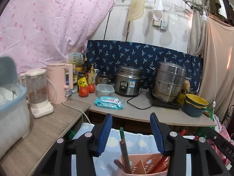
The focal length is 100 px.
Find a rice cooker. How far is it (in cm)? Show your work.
Pixel: (128, 80)
Opposite edges: (126, 96), (131, 66)
Size in pixels = √((131 - 126)² + (96 - 66)²) = 30 px
Actual size ≈ 26.1 cm
Distance = focal length × actual size / size in pixels = 100 × 26.1 / 30 = 87.0 cm
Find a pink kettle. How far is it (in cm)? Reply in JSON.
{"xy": [59, 83], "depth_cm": 48.8}
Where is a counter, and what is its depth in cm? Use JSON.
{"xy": [146, 112], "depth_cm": 70.2}
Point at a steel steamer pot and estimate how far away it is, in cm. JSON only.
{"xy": [169, 80], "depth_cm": 75.5}
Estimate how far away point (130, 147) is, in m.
0.391
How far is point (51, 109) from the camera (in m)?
0.401
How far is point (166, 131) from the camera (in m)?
0.081
